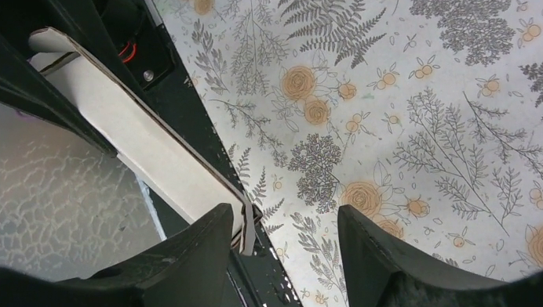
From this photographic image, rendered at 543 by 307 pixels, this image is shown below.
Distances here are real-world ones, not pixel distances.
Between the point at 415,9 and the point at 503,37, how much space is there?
88 mm

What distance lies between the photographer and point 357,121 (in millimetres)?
355

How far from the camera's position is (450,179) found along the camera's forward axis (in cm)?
31.4

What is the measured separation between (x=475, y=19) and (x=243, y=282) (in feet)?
1.20

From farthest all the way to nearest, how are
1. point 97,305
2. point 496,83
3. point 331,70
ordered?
point 331,70
point 496,83
point 97,305

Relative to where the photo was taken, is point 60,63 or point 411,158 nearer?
point 60,63

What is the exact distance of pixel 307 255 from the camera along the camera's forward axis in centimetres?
35.7

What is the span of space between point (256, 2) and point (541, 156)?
0.34 meters

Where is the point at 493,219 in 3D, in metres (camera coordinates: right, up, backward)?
(0.203, -0.060, -0.296)

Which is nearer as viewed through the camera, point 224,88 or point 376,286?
point 376,286

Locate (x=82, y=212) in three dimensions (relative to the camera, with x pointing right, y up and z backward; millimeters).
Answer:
(-265, -84, -483)

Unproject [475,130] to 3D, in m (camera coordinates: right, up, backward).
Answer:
(0.192, 0.022, -0.312)

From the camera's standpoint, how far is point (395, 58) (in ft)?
1.15

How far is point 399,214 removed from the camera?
0.33 m

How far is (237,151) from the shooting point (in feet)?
1.32

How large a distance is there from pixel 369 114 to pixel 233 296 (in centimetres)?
25.1

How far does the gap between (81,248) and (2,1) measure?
392mm

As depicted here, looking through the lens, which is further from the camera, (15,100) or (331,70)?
(331,70)

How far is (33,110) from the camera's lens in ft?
0.61

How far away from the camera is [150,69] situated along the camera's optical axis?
1.510 ft

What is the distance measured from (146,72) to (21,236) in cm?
32.7

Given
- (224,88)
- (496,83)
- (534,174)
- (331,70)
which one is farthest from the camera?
(224,88)

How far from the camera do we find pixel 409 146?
332 millimetres
